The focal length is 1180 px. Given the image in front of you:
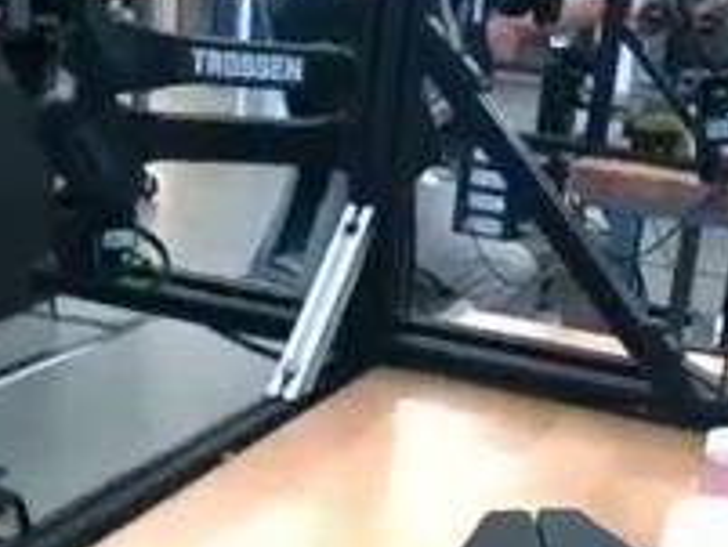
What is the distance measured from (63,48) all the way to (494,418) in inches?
16.40

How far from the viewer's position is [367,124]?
0.808 metres

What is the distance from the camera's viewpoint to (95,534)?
54.4cm

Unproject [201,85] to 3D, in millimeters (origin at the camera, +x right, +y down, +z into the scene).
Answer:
(-130, -151, 985)

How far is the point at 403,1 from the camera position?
787 mm

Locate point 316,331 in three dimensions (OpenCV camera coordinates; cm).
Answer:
(-2.8, 3.7, 74.9)

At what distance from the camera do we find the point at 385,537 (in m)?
0.549

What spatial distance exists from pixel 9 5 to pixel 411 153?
0.945 feet

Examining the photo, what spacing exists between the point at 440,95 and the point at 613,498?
32.5 centimetres

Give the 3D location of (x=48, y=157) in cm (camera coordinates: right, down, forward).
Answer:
(-23.7, -8.6, 92.4)

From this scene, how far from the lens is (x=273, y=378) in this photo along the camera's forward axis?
0.747 meters

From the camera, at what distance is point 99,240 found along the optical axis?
94.1cm

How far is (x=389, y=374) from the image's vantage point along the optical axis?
2.628ft

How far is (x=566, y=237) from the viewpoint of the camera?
783mm

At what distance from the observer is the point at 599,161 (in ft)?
6.705
